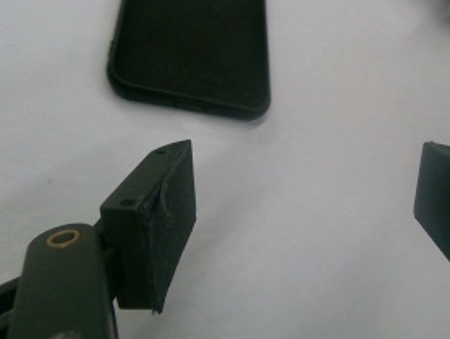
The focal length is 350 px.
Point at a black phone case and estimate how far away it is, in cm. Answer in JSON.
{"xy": [188, 60], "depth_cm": 18.0}
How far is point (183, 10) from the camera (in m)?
0.196
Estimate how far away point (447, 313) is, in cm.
17.5
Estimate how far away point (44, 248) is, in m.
0.064
